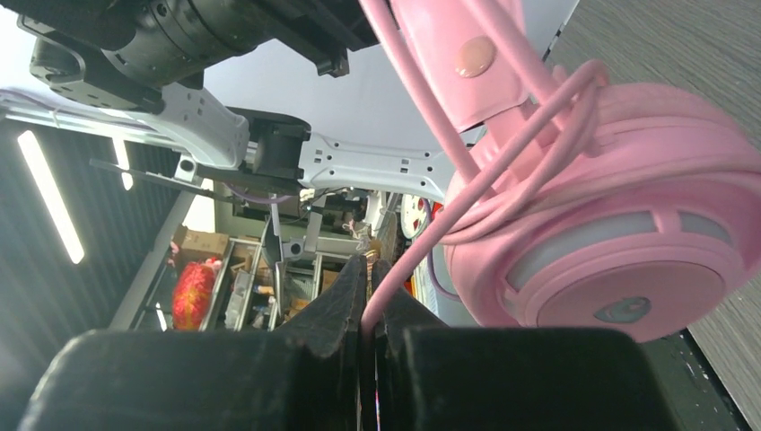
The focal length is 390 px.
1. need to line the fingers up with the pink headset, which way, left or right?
right
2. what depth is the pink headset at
0.118 m
